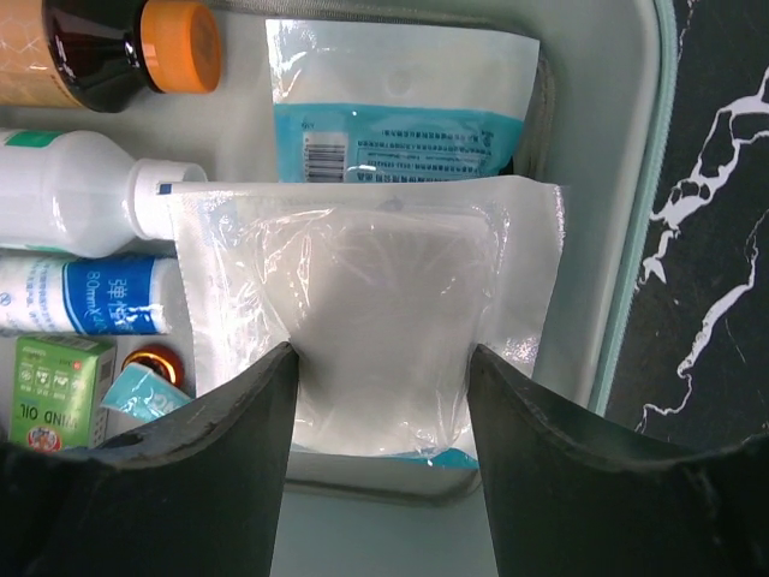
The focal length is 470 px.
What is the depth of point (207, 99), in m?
0.179
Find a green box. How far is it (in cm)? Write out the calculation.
Location: (63, 375)
Edge pixels: (13, 390), (103, 397)
Apparent span = √((103 − 13)² + (397 − 390)²) = 90 px
Actual span ≈ 3.7 cm
Depth = focal length × actual span / apparent span = 470 × 3.7 / 90 = 19.3 cm
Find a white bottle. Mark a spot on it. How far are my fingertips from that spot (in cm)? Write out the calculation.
Where the fingertips would meet: pixel (383, 355), depth ≈ 14.9 cm
White bottle: pixel (76, 197), depth ≈ 15.8 cm
Forward = object depth − fingertip depth = 15.8 − 14.9 = 0.9 cm
Right of the fingertips ≈ -10.4 cm
Down from the fingertips ≈ -5.2 cm
Total distance = √(forward² + right² + down²) = √(0.9² + (-10.4)² + (-5.2)²) = 11.7 cm
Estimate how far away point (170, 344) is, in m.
0.209
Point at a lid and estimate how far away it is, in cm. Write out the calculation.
Location: (150, 215)
Edge pixels: (162, 240), (169, 161)
Apparent span = √((169 − 162)² + (240 − 161)²) = 79 px
Actual span ≈ 2.8 cm
Depth = focal length × actual span / apparent span = 470 × 2.8 / 79 = 16.7 cm
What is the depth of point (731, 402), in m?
0.218
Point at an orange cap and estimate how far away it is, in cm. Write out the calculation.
Location: (180, 33)
Edge pixels: (142, 46), (220, 46)
Apparent span = 220 − 142 = 78 px
Actual span ≈ 2.6 cm
Depth = focal length × actual span / apparent span = 470 × 2.6 / 78 = 15.7 cm
